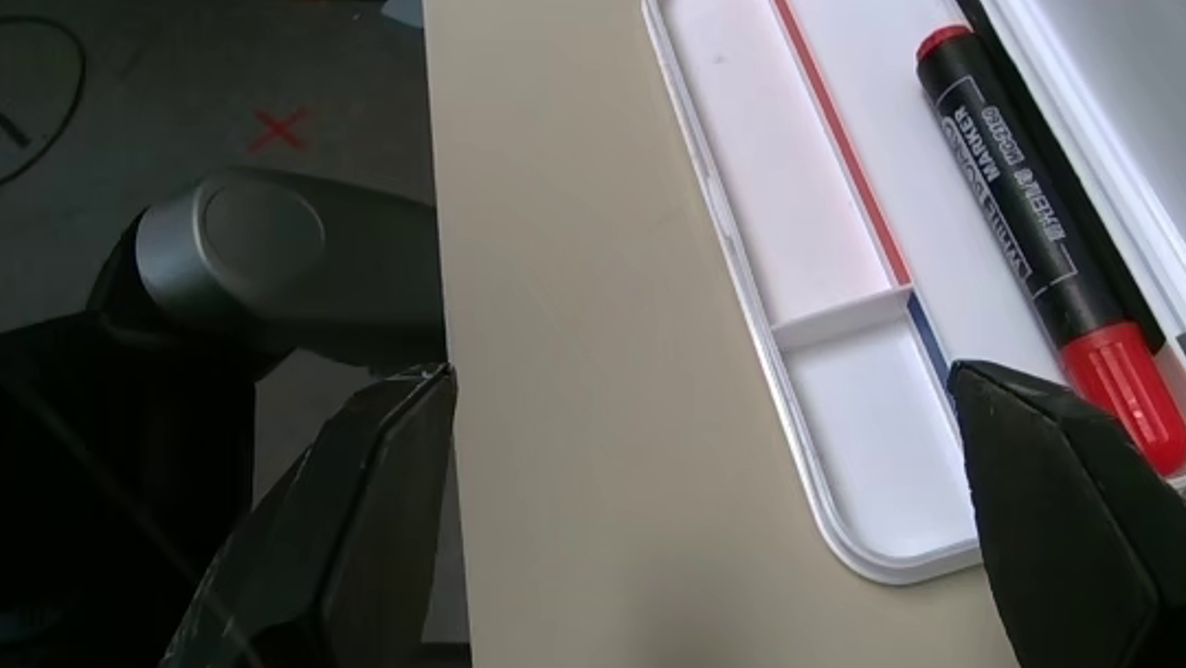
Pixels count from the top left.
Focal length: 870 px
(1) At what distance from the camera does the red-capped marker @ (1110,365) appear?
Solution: ~18.8 cm
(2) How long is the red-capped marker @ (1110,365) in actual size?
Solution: ~12.2 cm
